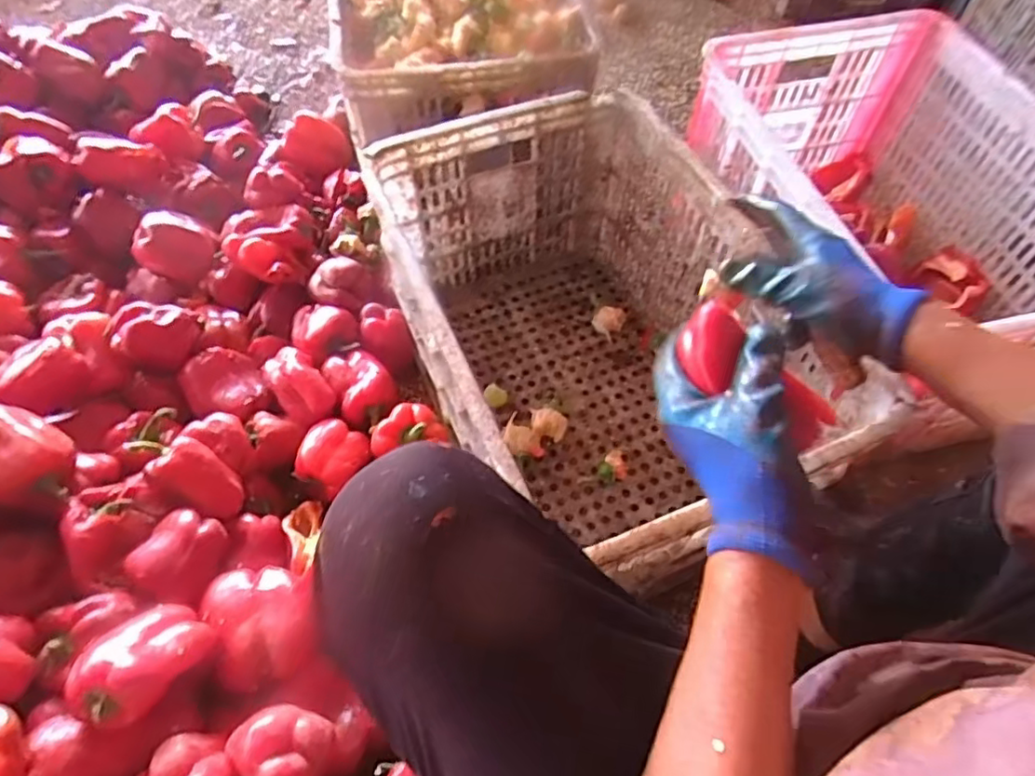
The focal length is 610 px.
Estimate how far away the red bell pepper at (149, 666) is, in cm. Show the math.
Edge pixels: (75, 716), (194, 611)
Real size ≈ 13.7 cm
Size in pixels = √((194 - 75)² + (716 - 611)²) = 159 px
Distance = focal length · real size / size in pixels = 610 · 13.7 / 159 = 52.6 cm
